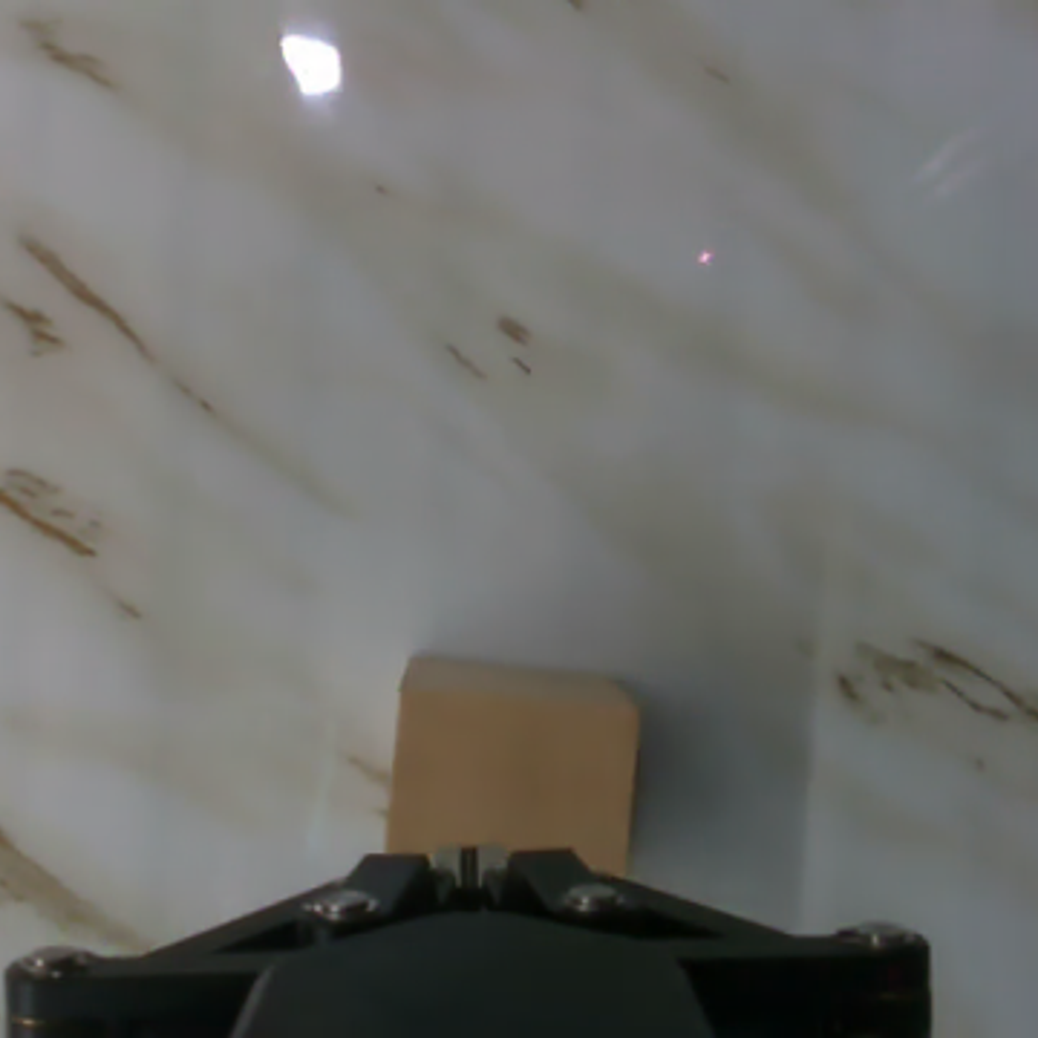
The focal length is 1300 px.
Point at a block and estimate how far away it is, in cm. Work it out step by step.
Location: (514, 733)
Opposite edges: (397, 753), (632, 777)
Apparent size = √((632 - 397)² + (777 - 753)²) = 236 px
Actual size ≈ 5.8 cm
Distance from the camera = focal length × actual size / apparent size = 1300 × 5.8 / 236 = 31.9 cm
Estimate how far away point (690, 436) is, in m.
0.380
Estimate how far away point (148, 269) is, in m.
0.375
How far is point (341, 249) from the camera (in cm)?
37.7
